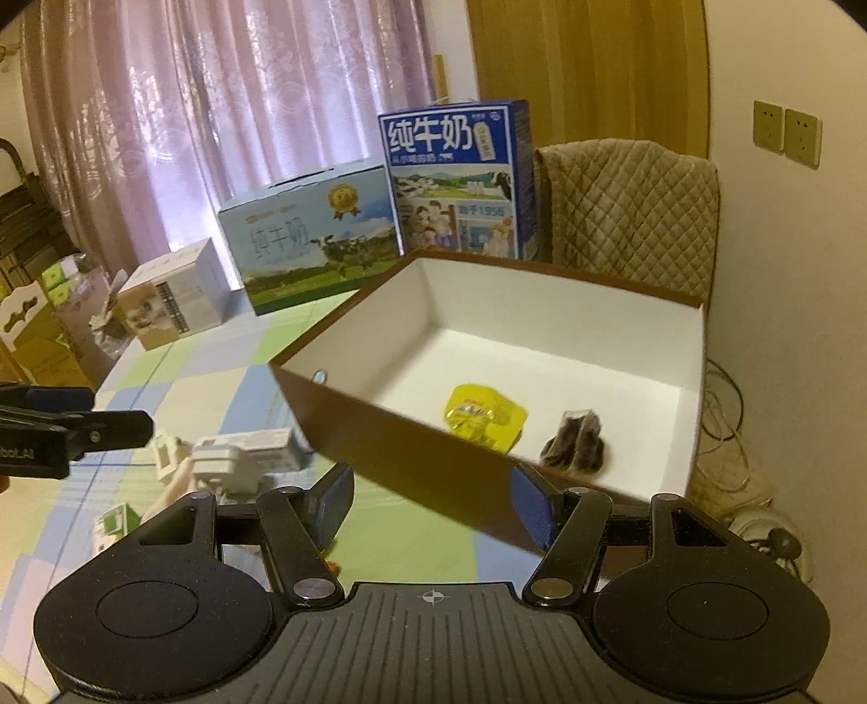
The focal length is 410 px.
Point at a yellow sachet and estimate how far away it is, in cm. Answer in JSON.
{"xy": [485, 415], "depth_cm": 39.1}
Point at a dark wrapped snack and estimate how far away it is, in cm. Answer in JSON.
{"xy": [577, 449], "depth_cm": 31.4}
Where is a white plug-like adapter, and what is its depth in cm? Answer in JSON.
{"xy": [221, 466], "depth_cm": 34.0}
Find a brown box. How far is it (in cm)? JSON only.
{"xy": [389, 439], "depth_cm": 29.3}
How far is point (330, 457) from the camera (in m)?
0.398
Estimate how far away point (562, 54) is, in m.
0.522
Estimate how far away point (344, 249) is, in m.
0.626
